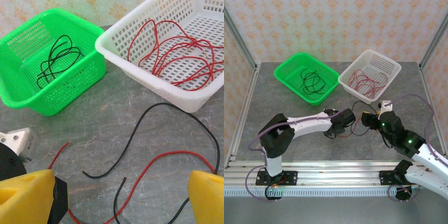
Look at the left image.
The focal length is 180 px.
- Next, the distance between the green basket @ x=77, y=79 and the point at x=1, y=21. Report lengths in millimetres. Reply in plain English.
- From the green basket @ x=77, y=79 to the point at x=1, y=21 it is 537 mm.
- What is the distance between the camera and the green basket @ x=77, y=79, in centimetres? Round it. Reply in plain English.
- The green basket @ x=77, y=79 has a depth from the camera of 41 cm.
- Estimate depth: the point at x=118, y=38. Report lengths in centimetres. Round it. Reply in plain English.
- The z-distance from the camera to the point at x=118, y=38 is 40 cm.
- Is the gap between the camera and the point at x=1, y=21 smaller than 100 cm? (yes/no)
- Yes
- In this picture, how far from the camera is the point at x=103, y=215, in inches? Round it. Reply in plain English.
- Measured from the camera, the point at x=103, y=215 is 11 in away.
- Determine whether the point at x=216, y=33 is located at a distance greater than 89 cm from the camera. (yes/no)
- No
